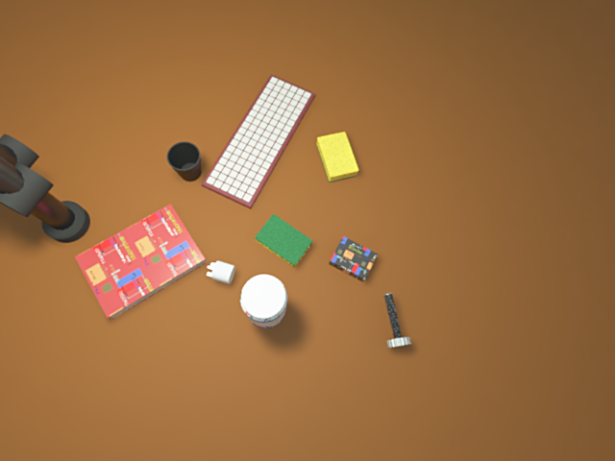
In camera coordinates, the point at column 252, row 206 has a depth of 94.1 cm.
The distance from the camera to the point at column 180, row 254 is 87.0 cm.
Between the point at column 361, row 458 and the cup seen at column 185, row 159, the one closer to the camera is the point at column 361, row 458.
